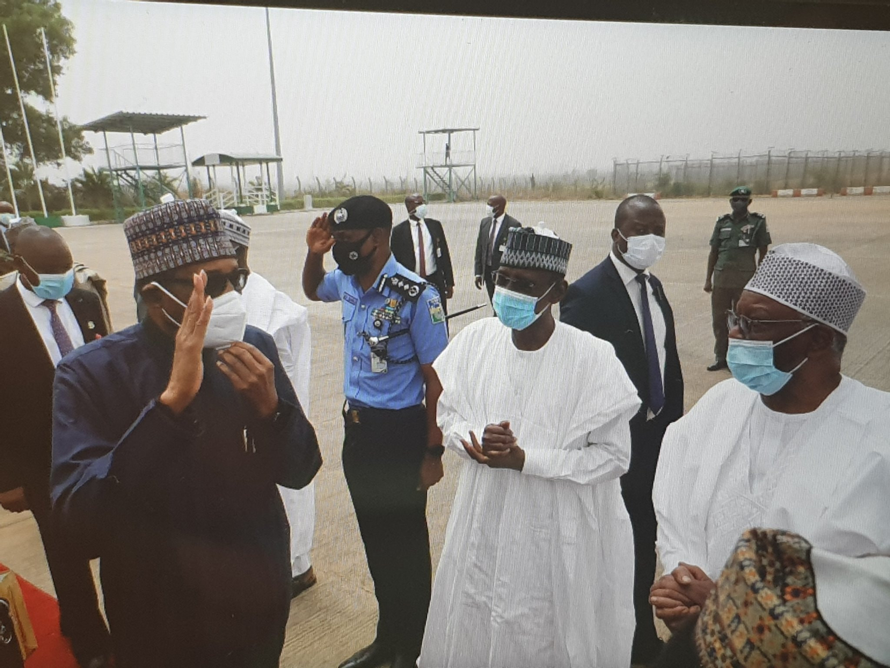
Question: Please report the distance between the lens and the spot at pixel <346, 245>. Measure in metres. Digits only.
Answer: 1.8

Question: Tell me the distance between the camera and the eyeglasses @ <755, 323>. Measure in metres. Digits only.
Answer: 1.3

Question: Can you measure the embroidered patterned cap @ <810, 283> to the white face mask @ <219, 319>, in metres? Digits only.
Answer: 1.1

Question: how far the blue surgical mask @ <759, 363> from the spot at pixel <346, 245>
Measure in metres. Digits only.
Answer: 1.1

